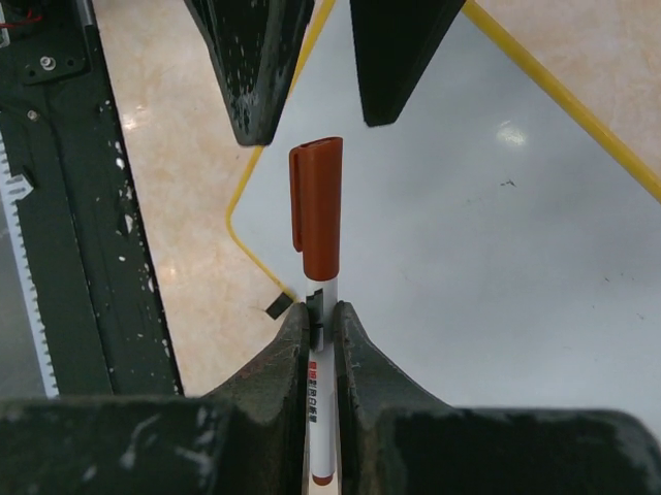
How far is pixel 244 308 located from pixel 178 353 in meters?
0.079

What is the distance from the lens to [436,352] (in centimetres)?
34.2

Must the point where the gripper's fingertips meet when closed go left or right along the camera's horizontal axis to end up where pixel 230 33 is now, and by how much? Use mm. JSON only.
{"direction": "left", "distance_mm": 22}

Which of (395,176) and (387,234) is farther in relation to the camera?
(387,234)

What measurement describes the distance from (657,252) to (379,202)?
152mm

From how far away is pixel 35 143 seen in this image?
44.8 cm

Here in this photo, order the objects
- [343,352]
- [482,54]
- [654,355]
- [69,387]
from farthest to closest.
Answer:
[69,387] → [654,355] → [482,54] → [343,352]

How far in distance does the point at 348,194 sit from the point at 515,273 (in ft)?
0.385

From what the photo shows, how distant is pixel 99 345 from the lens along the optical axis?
43.8cm

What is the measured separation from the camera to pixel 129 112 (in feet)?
1.481

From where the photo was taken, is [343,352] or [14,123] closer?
[343,352]

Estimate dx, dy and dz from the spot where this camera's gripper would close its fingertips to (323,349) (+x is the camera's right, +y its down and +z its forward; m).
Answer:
(-0.001, 0.009, -0.016)

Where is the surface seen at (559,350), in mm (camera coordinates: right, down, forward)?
(143, 64, 274)

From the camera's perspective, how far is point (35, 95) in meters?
0.451

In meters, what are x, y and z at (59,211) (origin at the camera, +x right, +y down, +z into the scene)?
(-0.269, -0.035, 0.444)

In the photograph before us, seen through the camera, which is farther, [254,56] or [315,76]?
[315,76]

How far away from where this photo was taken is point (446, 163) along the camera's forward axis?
0.805 ft

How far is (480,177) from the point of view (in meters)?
0.238

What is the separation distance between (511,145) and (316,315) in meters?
0.147

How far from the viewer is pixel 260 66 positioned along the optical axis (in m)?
0.101

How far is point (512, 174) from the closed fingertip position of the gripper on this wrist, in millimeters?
136

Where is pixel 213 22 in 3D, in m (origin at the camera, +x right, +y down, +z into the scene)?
(-0.029, -0.055, 0.109)

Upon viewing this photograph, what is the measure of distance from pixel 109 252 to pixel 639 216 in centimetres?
43.6

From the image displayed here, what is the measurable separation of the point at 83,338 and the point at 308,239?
403 mm

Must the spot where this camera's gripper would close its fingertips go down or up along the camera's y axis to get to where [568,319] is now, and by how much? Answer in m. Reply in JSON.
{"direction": "down", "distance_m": 0.021}

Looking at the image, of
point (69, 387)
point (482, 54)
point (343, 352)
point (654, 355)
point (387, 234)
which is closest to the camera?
point (343, 352)

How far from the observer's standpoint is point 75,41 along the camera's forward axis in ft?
1.467
